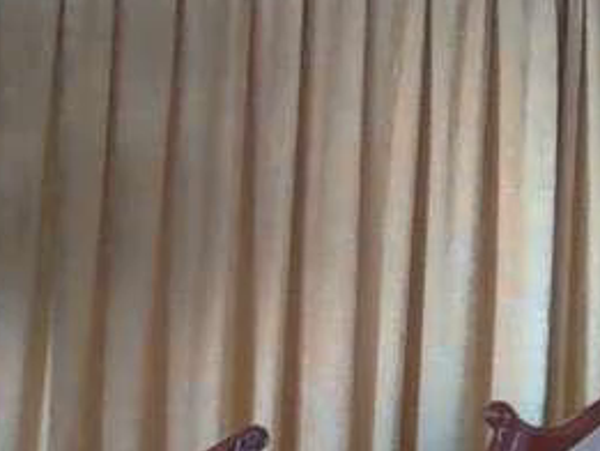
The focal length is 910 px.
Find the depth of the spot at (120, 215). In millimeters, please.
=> Approximately 2599 millimeters.
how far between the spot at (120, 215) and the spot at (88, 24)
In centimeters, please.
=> Approximately 54.4 centimeters.
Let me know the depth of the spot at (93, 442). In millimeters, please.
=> Approximately 2527 millimeters.
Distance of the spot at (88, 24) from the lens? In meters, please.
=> Approximately 2.657 meters.
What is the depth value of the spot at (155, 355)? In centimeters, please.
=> Approximately 256.0 centimeters.
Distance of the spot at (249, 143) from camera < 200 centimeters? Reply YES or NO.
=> NO.
